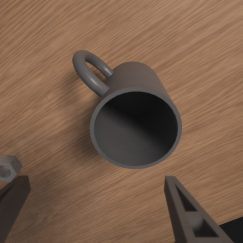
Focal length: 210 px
If the end effector travels 0.09 m straight along where it's pointed, does it stop short of the nut? Answer: Yes
L/R offset to the nut from the tips? Round it. Answer: 0.16 m left
